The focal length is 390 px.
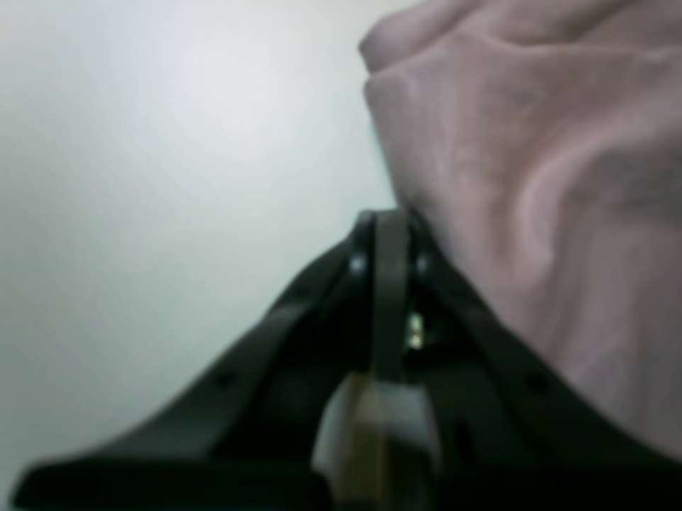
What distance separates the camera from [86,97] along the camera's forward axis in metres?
0.103

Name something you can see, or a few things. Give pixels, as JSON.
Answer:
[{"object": "t-shirt", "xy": [594, 212]}]

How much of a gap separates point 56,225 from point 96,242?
0.034 feet

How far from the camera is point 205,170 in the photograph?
0.339ft

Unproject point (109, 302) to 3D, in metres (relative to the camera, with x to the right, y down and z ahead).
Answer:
(-0.060, 0.012, 0.107)

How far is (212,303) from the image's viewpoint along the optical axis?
0.107 metres

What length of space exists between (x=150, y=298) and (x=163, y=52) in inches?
2.46

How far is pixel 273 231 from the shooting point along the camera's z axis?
0.343 feet

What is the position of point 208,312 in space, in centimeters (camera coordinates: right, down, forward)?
(-3.5, 1.5, 10.7)

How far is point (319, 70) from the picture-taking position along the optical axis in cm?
10.1

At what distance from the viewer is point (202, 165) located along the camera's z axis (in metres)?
0.103

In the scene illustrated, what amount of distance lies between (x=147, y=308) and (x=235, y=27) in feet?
0.249

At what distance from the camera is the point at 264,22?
101 mm

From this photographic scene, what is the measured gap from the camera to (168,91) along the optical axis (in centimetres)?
10.2

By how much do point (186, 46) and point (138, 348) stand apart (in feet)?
0.259
